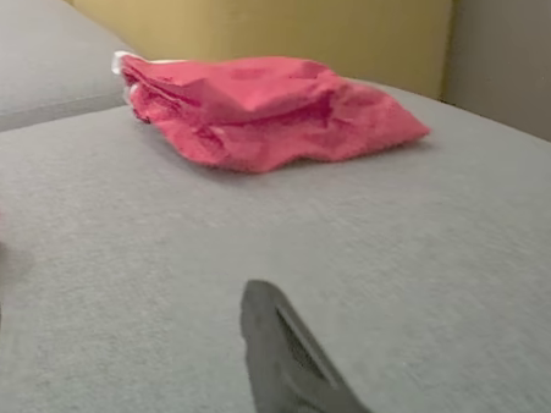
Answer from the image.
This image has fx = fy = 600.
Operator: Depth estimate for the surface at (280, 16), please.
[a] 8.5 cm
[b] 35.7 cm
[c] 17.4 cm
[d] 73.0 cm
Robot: [d] 73.0 cm
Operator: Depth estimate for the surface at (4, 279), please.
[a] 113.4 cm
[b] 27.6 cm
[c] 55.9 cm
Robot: [b] 27.6 cm
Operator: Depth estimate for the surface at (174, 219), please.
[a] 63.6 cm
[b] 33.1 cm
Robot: [b] 33.1 cm
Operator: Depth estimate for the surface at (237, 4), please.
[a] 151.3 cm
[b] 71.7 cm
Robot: [b] 71.7 cm
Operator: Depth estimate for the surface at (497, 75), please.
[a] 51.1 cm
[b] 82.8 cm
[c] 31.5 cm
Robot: [b] 82.8 cm
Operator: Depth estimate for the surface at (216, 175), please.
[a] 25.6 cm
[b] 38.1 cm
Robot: [b] 38.1 cm
